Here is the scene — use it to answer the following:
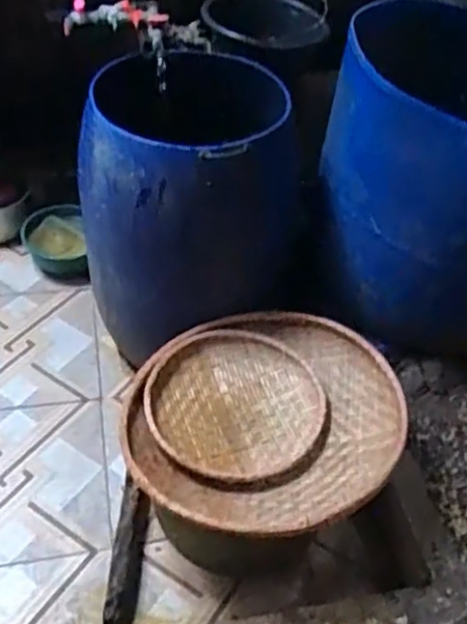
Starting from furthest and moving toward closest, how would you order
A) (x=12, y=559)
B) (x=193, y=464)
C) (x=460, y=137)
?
(x=12, y=559)
(x=193, y=464)
(x=460, y=137)

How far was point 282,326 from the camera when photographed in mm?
1591

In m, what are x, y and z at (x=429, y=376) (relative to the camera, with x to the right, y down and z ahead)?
(0.465, 0.151, 1.649)

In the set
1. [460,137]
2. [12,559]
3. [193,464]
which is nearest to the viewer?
[460,137]

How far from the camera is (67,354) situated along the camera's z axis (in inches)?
75.56

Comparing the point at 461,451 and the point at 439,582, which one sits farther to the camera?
the point at 461,451

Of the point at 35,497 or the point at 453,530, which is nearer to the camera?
the point at 453,530

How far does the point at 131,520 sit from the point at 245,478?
309 mm

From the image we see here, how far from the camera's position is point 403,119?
1323 mm

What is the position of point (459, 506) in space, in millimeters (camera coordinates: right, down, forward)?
(474, 405, 1474)

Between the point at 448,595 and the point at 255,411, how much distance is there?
1.659 feet

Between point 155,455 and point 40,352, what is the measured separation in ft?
2.210

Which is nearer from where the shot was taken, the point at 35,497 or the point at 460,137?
the point at 460,137

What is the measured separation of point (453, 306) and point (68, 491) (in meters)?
0.962

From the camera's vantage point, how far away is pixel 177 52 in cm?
158.1

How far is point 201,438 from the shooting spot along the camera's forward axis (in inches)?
56.91

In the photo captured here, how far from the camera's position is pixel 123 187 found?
4.525ft

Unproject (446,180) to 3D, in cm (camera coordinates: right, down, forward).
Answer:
(41.0, -25.3, 131.7)

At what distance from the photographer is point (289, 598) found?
1465mm

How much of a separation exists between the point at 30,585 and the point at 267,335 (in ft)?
2.320

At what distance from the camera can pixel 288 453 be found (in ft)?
4.610

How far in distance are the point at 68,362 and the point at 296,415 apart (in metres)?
0.729

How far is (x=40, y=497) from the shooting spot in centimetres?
160.9
